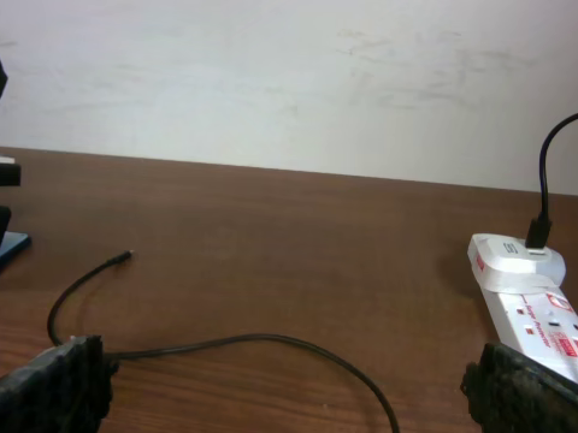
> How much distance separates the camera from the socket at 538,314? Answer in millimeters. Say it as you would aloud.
Three hundred twenty millimetres.
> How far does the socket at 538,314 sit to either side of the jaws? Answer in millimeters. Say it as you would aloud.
Right: two hundred one millimetres.
